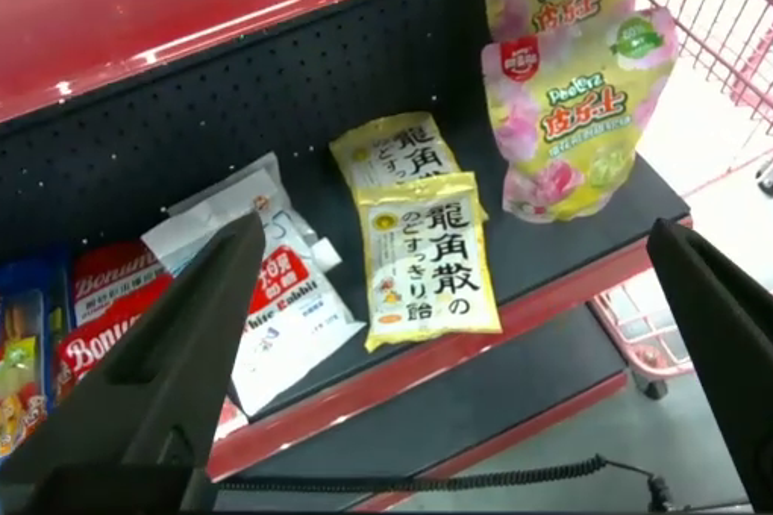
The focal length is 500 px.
From the camera's view, relative to the red shelf lip, the yellow snack bag at (428, 274) is on the right.
Considering only the image's vertical axis, the way the yellow snack bag at (428, 274) lies from the red shelf lip is down.
the depth move for the yellow snack bag at (428, 274) to reach the red shelf lip, relative to the camera, is closer
